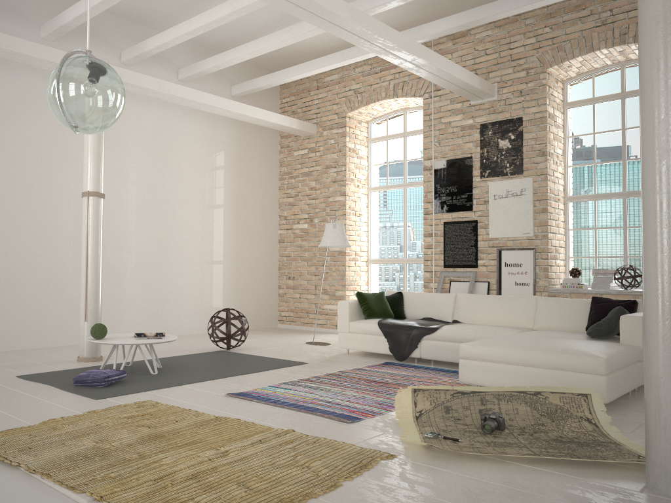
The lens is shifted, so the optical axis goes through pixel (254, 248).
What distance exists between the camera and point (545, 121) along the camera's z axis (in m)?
7.68

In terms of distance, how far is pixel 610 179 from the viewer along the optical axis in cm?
774

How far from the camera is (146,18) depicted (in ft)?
28.5

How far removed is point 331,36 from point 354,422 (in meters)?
7.01

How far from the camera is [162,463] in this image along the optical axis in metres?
3.08

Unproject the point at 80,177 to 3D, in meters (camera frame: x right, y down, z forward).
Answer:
(-2.42, -0.99, 8.14)

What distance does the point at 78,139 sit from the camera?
8120 mm

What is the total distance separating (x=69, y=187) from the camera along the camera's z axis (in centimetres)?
801

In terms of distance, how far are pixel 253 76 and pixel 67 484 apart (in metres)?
8.94

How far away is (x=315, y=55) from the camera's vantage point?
10098 millimetres

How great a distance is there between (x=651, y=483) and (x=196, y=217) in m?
7.57

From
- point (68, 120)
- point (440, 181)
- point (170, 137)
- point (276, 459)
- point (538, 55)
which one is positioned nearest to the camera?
point (276, 459)

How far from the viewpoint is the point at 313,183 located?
1042cm

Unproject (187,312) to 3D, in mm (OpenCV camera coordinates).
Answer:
(-1083, 1035, 9412)

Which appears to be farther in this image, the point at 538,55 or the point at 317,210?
the point at 317,210

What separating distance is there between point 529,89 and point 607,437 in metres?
5.54

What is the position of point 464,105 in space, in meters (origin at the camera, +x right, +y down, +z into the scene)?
(3.04, -2.07, 8.47)

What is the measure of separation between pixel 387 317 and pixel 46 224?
4607mm

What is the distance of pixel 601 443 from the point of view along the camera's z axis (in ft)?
11.6

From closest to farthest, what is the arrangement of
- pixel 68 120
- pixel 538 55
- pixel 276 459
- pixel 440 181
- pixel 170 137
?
pixel 276 459 < pixel 68 120 < pixel 538 55 < pixel 440 181 < pixel 170 137

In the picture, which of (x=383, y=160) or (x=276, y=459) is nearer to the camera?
(x=276, y=459)

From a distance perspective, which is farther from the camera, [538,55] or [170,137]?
[170,137]

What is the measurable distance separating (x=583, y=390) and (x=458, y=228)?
4.67 metres
